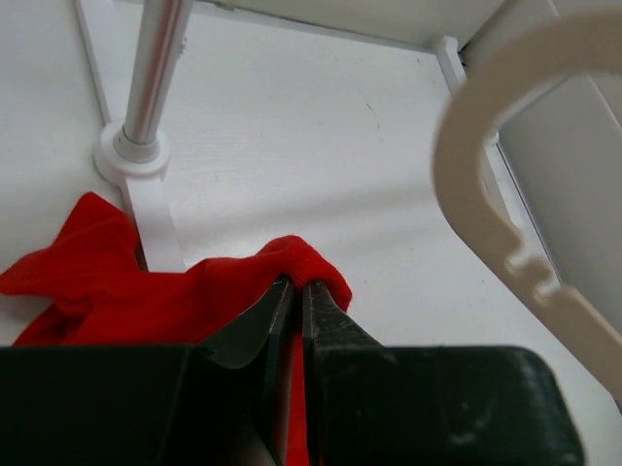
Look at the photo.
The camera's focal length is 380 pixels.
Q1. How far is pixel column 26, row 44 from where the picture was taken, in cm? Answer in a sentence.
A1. Measured from the camera, pixel column 26, row 44 is 33.2 centimetres away.

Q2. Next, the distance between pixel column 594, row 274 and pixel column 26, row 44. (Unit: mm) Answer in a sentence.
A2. From pixel column 594, row 274 to pixel column 26, row 44 it is 797 millimetres.

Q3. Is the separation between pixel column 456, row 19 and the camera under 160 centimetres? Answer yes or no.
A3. Yes.

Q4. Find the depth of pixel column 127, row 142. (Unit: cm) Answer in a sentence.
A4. The camera is separated from pixel column 127, row 142 by 30.0 centimetres.

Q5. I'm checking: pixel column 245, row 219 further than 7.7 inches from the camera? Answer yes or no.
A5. Yes.

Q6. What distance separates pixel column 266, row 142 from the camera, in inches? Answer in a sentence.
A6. From where the picture was taken, pixel column 266, row 142 is about 16.6 inches away.

